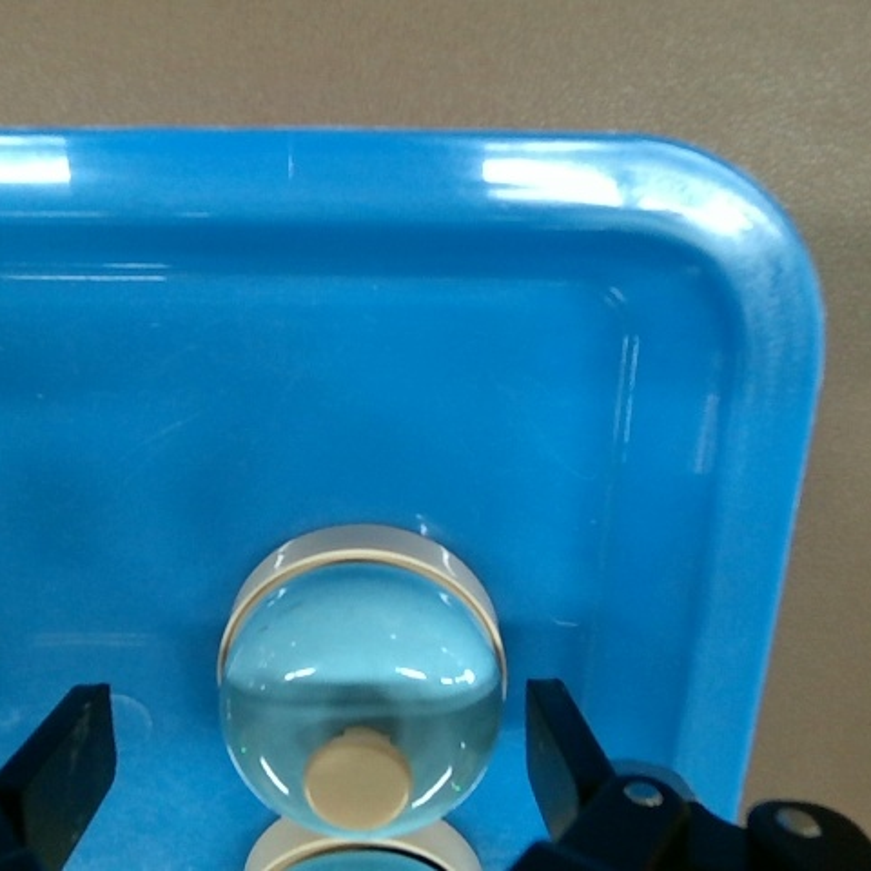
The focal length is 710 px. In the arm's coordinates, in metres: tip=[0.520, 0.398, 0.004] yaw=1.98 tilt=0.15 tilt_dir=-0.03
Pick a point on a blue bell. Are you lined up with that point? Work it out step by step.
Blue bell: pixel (362, 686)
Where the gripper would land: (319, 693)
Offset right in the image ≈ 0.012 m
Offset up in the image ≈ 0.023 m
Image right, in the arm's axes = (cos(yaw), sin(yaw)) = (cos(1.98), sin(1.98)) = (-0.398, 0.917)
Image up, in the arm's axes = (-sin(yaw), cos(yaw)) = (-0.917, -0.398)
Move = offset right × image right + offset up × image up = 0.012 × (-0.398, 0.917) + 0.023 × (-0.917, -0.398) = (-0.026, 0.002) m
Target = tip + move = (0.520, 0.398) + (-0.026, 0.002) = (0.494, 0.400) m
Length of the move = √((-0.026)² + 0.002²) = 0.026 m
Lined up (within 0.02 m)? 0.026 ≥ 0.02, so no
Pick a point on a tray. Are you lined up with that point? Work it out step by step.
Tray: pixel (723, 543)
Where the gripper would land: (319, 693)
Offset right in the image ≈ 0.077 m
Offset up in the image ≈ 0.049 m
Image right, in the arm's axes = (cos(yaw), sin(yaw)) = (cos(1.98), sin(1.98)) = (-0.398, 0.917)
Image up, in the arm's axes = (-sin(yaw), cos(yaw)) = (-0.917, -0.398)
Move = offset right × image right + offset up × image up = 0.077 × (-0.398, 0.917) + 0.049 × (-0.917, -0.398) = (-0.076, 0.051) m
Target = tip + move = (0.520, 0.398) + (-0.076, 0.051) = (0.444, 0.449) m
Length of the move = √((-0.076)² + 0.051²) = 0.092 m
Lined up (within 0.02 m)? 0.092 ≥ 0.02, so no
